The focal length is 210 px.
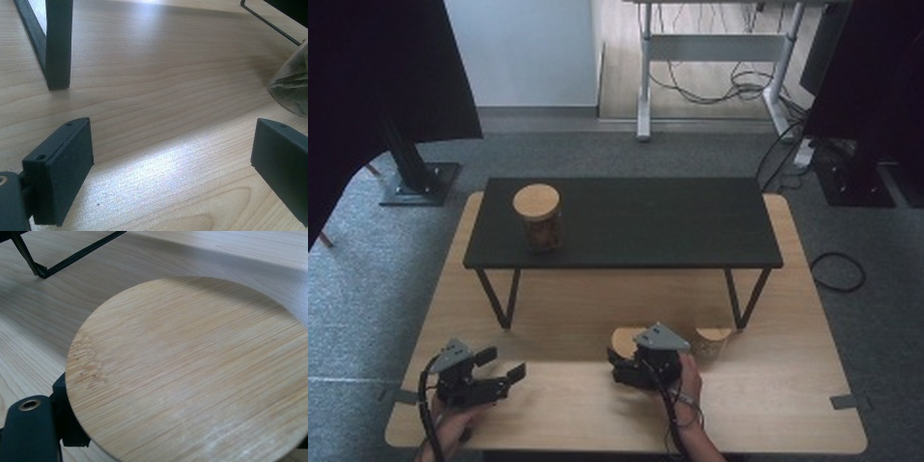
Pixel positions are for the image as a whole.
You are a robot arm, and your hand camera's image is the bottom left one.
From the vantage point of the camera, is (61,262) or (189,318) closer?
(189,318)

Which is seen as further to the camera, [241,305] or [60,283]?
[60,283]

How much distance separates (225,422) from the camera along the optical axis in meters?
0.040

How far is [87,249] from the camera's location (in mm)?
299

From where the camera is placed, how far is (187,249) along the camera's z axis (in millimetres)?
273

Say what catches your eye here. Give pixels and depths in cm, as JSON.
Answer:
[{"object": "lid", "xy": [194, 361], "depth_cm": 5.0}]

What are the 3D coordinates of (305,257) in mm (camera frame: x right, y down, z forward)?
(178, -104, 236)

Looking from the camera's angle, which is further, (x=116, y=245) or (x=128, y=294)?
(x=116, y=245)

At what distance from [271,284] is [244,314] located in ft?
0.614

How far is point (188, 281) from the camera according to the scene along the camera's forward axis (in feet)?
0.231

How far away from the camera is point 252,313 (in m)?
0.057

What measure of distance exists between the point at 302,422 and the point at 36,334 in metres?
0.210

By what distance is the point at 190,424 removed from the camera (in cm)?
4.1

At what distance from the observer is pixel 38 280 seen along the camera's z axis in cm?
25.9

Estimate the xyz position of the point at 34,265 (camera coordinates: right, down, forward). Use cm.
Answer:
(-13.9, -9.4, 24.7)

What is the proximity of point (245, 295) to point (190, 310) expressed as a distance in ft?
0.059

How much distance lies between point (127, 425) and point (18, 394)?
14.7cm

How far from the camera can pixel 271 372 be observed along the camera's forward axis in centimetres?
4.5
